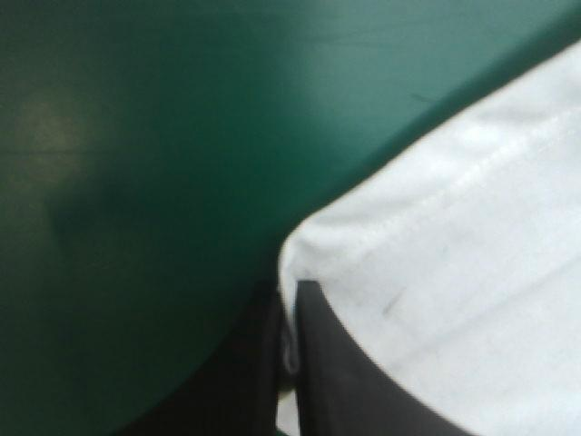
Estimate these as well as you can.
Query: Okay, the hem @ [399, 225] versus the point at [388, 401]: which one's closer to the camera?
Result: The point at [388, 401] is in front.
